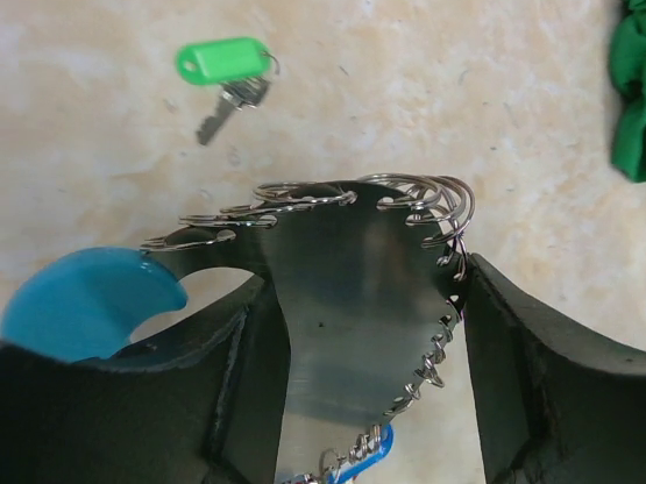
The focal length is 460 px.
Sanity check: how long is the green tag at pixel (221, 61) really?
4.8 centimetres
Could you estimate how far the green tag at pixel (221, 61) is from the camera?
23.3 centimetres
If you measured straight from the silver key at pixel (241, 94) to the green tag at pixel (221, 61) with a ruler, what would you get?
1.9 centimetres
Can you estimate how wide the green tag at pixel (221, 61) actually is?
2.2 centimetres
